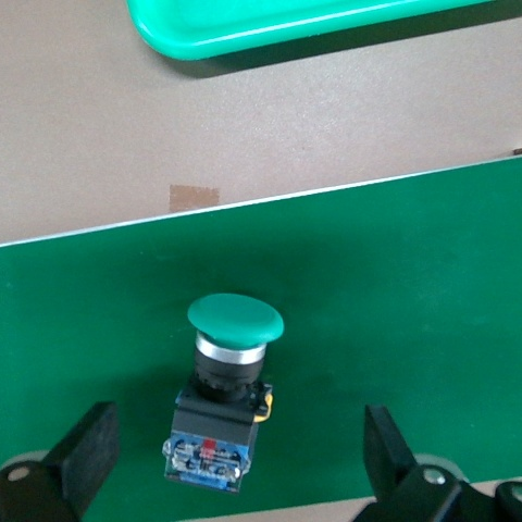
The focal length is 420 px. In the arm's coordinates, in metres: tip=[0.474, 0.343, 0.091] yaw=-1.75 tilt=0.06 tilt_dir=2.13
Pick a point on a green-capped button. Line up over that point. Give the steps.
Green-capped button: at (226, 381)
Spot straight below the gripper: (244, 416)
Error right in the image ≈ -0.007 m
Error up in the image ≈ 0.014 m
Image right, in the arm's axes = (cos(yaw), sin(yaw)) = (cos(-1.75), sin(-1.75)) = (-0.178, -0.984)
Image up, in the arm's axes = (-sin(yaw), cos(yaw)) = (0.984, -0.178)
Move = error right * image right + error up * image up = -0.007 * (-0.178, -0.984) + 0.014 * (0.984, -0.178) = (0.015, 0.004) m
Goal = tip + move = (0.474, 0.343) + (0.015, 0.004) = (0.489, 0.347) m
Distance to move = sqrt(0.015^2 + 0.004^2) = 0.016 m
Lined up before the move (within 0.02 m)? 0.016 < 0.02, so yes
